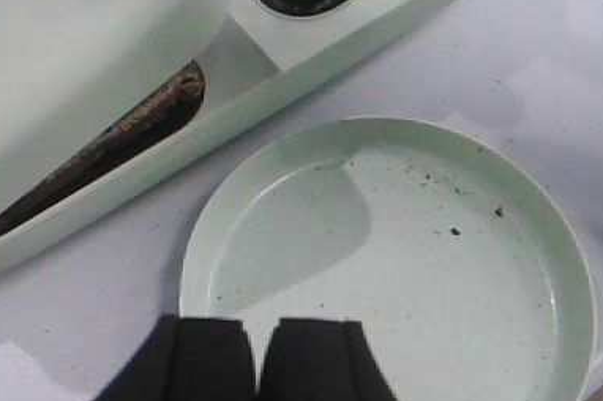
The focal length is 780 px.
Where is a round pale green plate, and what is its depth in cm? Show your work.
Location: (392, 224)
Edges: (238, 168), (583, 388)
Size in pixels = sqrt((583 - 238)^2 + (388 - 168)^2) = 409 px
Actual size: about 18.3 cm
Depth = focal length * actual size / size in pixels = 780 * 18.3 / 409 = 34.9 cm
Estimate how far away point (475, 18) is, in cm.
44.4
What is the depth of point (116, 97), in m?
0.302
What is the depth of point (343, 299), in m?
0.367
